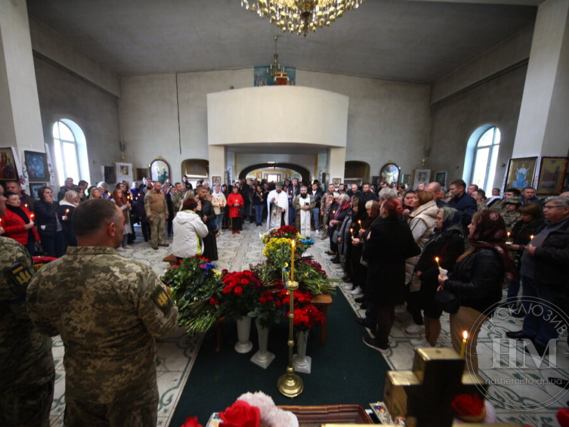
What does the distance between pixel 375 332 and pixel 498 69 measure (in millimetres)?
11788

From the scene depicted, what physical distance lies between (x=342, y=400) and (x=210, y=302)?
1.53 metres

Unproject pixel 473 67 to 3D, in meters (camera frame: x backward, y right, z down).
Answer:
(-10.61, 7.98, -6.19)

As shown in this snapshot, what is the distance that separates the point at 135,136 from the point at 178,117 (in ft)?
8.26

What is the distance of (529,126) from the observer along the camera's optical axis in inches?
257

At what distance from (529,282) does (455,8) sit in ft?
29.6

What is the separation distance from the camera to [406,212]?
151 inches

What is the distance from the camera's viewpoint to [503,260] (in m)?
1.99

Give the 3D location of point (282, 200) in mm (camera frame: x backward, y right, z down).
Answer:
(-7548, -100, -413)

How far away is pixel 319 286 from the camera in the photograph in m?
2.84

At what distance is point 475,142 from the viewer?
11.0 metres

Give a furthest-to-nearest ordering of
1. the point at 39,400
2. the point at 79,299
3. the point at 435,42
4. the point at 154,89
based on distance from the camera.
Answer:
the point at 154,89
the point at 435,42
the point at 39,400
the point at 79,299

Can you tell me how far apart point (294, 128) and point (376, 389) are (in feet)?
28.7

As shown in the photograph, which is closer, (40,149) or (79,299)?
(79,299)

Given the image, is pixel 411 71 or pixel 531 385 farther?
pixel 411 71

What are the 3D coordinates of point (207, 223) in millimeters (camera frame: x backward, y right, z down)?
(-4673, -1572, 205)

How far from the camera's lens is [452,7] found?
7802mm

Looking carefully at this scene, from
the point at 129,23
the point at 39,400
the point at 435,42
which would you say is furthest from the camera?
the point at 435,42

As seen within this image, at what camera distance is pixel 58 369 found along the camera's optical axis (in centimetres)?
231

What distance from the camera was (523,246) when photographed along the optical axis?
3362 millimetres

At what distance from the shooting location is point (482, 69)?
33.4 ft

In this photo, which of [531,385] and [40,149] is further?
[40,149]

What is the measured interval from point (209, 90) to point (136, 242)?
8710mm
